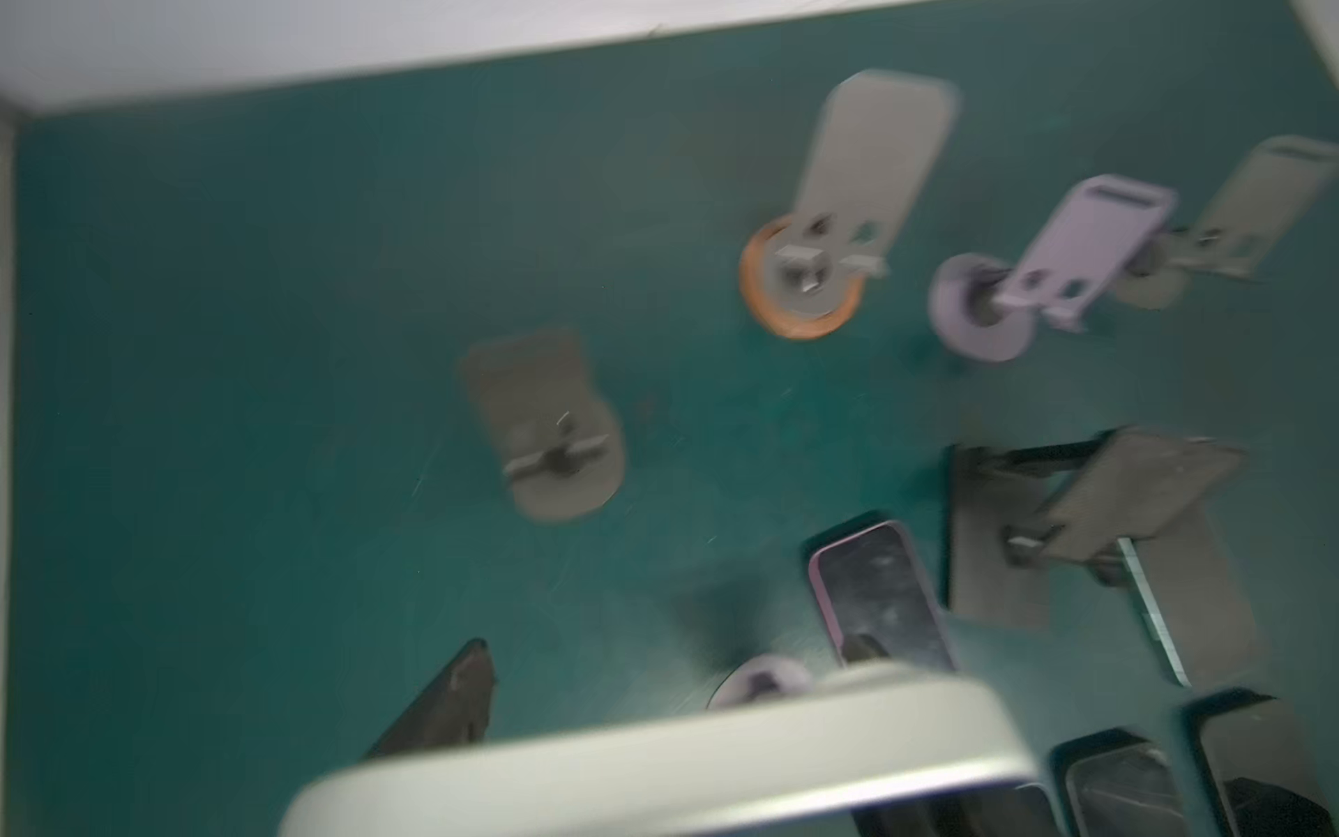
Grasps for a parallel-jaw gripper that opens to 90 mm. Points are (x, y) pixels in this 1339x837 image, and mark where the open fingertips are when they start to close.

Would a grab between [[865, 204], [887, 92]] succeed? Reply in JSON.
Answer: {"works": true}

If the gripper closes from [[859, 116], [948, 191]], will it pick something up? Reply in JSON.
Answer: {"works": false, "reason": "finger_hits_object"}

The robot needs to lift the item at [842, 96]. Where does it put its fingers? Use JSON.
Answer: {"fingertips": [[798, 118], [943, 142]]}

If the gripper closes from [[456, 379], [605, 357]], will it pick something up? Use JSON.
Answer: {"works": true}

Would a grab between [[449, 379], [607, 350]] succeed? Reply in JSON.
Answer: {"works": true}

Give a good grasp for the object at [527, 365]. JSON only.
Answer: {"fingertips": [[460, 397], [600, 359]]}

